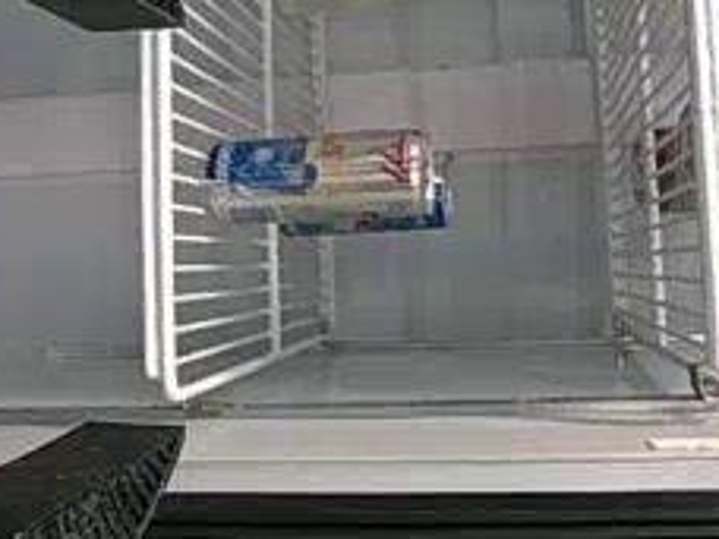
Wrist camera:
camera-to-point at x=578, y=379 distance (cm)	44.2
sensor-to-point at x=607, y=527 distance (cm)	22.8
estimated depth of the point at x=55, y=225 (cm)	76.7
